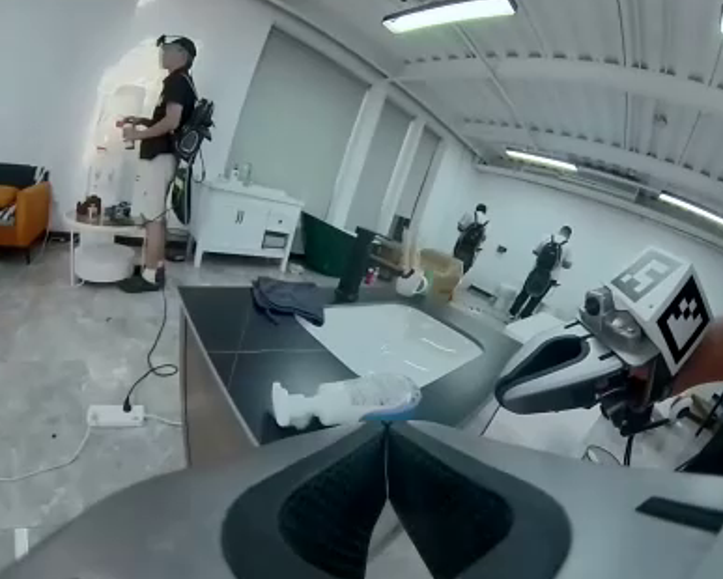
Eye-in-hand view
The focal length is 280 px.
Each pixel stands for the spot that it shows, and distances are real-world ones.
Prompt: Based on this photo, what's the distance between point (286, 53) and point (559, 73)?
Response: 2.85 m.

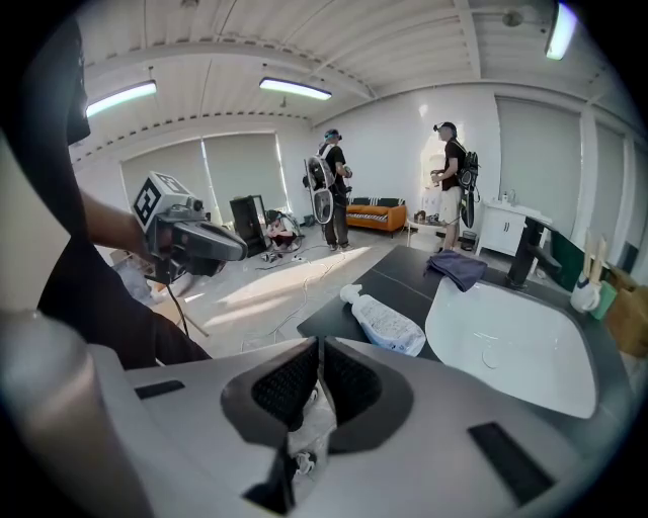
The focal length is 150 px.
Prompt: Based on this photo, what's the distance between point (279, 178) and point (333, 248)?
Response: 2.28 m.

